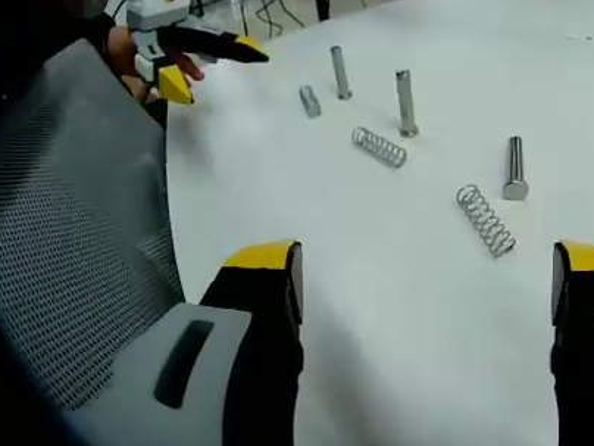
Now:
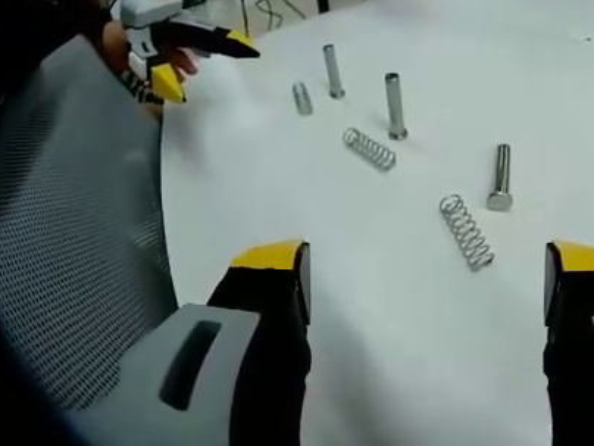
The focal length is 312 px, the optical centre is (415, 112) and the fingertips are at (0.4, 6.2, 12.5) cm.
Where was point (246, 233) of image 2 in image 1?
[249, 232]
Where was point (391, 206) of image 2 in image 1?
[406, 200]
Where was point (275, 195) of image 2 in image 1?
[285, 194]
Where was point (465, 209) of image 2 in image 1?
[482, 198]
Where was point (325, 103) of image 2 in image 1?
[333, 105]
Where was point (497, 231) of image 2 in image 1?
[514, 220]
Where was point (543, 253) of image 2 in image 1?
[551, 253]
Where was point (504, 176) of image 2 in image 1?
[518, 166]
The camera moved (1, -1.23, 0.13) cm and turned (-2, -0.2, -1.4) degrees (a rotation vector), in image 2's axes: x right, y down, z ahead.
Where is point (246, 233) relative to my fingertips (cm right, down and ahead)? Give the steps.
Same point in image 1: (249, 232)
Lens distortion: too large to triangulate
Depth ≈ 19.3 cm
Right of the camera ≈ -12.5 cm
Down from the camera ≈ 8.9 cm
From the fingertips = (right, down, depth) - fingertips = (-12.5, 8.9, 19.3) - (0.4, 6.2, 12.5) = (-12.9, 2.7, 6.8) cm
Between the fingers? no
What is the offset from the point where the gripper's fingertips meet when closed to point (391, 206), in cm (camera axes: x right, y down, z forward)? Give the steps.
Same point in image 1: (406, 200)
Lens distortion: small
Corrected for the turn = (406, 200) rotated by (2, 0.2, 1.4) degrees = (405, 188)
Shift in y = 188 - 206 = -18 px
Pixels from centre = 188 - 112 = 76 px
Depth = (focal length × move down - pixels from centre × move ahead) / shift = (312 × (-1.23) - 76 × 0.13) / (-18) = (-383.76 - 9.88) / (-18) = -393.64 / (-18) = 21.9 cm
Right of the camera ≈ -1.7 cm
Down from the camera ≈ 6.8 cm
From the fingertips = (right, down, depth) - fingertips = (-1.7, 6.8, 21.9) - (0.4, 6.2, 12.5) = (-2.1, 0.6, 9.4) cm
Between the fingers? no
